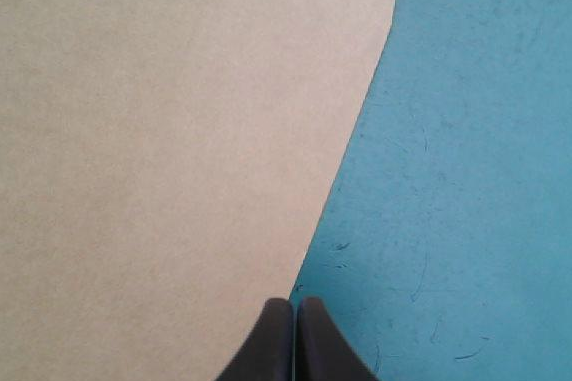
How deep is the board at x=147, y=167 relative to the fingertips, in the gripper's pointing direction? No need to be exact.
=> 149 millimetres
On which side, left or right, of the fingers is the board at x=147, y=167?
=> left
